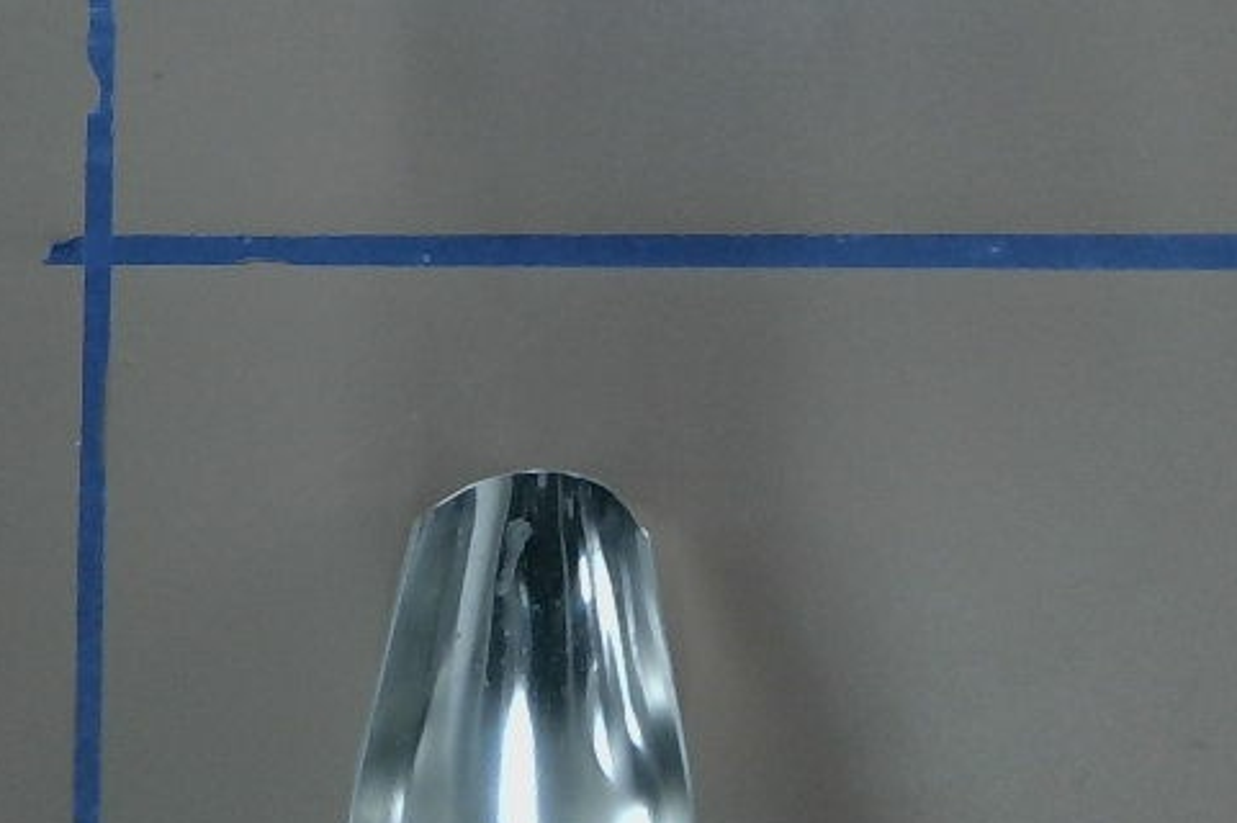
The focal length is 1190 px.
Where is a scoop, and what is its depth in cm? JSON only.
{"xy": [523, 795], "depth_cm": 33.9}
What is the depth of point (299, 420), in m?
0.38
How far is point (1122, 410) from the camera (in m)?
0.34
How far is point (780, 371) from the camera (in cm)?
35.6
